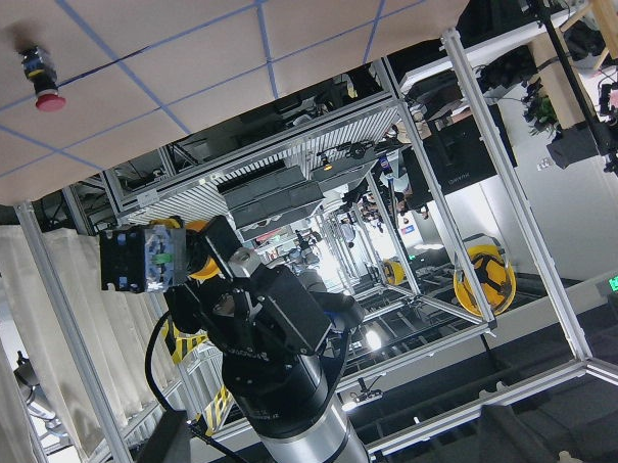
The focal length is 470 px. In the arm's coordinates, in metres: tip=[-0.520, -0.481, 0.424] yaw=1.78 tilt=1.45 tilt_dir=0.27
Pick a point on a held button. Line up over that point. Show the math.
Held button: pixel (153, 262)
Spot straight below the gripper: above the picture
Gap right in the picture: about -0.075 m
Gap up in the picture: about -0.165 m
Picture right, in the arm's axes = (cos(yaw), sin(yaw)) = (cos(1.78), sin(1.78)) = (-0.208, 0.978)
Picture up, in the arm's axes = (-sin(yaw), cos(yaw)) = (-0.978, -0.208)
Move = gap right * picture right + gap up * picture up = -0.075 * (-0.208, 0.978) + (-0.165) * (-0.978, -0.208) = (0.177, -0.039) m
Goal = tip + move = (-0.520, -0.481) + (0.177, -0.039) = (-0.343, -0.520) m
Distance to move = sqrt(0.177^2 + (-0.039)^2) = 0.181 m
Lined up already (within 0.02 m)? 0.181 >= 0.02, so no
